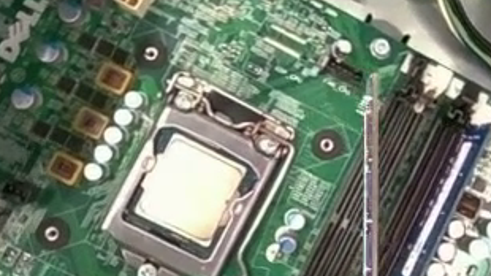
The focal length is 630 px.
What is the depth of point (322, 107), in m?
0.245
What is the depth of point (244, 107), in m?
0.240
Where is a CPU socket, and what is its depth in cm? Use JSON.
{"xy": [205, 176], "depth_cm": 23.2}
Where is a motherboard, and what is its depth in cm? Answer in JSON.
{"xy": [95, 176], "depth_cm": 22.6}
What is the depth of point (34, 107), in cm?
23.2
